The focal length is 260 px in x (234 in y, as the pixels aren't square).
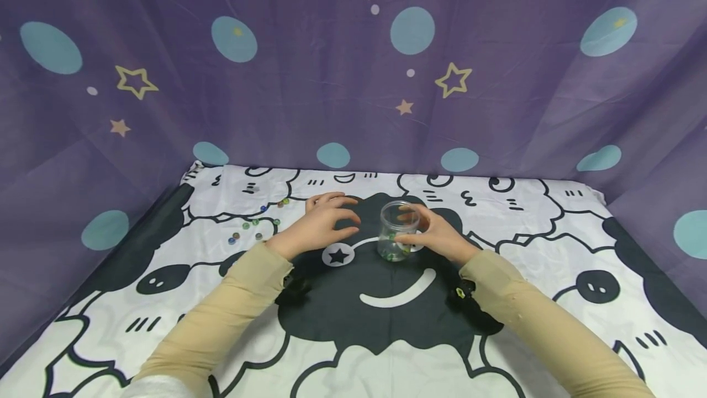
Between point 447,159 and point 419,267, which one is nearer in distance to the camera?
point 419,267

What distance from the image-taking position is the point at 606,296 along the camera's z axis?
43.1 cm

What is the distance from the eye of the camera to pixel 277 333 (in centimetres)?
38.5

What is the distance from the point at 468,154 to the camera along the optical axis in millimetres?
617

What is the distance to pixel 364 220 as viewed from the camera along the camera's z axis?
560 mm

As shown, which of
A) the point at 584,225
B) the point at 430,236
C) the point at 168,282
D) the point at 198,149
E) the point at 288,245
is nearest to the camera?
the point at 288,245

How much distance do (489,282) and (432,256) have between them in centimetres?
14.7

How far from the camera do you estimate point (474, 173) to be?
66.6 cm

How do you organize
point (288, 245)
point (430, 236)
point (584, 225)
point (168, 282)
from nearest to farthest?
1. point (288, 245)
2. point (430, 236)
3. point (168, 282)
4. point (584, 225)

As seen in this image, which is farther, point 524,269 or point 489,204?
point 489,204

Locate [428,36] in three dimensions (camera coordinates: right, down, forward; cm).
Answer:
(11.4, -30.3, 44.2)

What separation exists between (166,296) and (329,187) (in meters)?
0.38

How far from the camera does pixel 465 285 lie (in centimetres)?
38.1

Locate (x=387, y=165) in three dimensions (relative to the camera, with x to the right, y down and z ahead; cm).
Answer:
(6.7, -9.6, 67.4)

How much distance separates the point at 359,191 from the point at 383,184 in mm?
69

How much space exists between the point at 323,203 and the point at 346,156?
274mm

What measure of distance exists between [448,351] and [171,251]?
514 millimetres

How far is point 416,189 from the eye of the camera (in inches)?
25.24

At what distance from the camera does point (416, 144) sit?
2.015 ft

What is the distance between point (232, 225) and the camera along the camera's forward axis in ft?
1.79

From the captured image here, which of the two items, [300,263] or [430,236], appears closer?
[430,236]

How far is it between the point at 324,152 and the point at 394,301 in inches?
16.27

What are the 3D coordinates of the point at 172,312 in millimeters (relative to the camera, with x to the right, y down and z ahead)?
(-291, 195, 407)
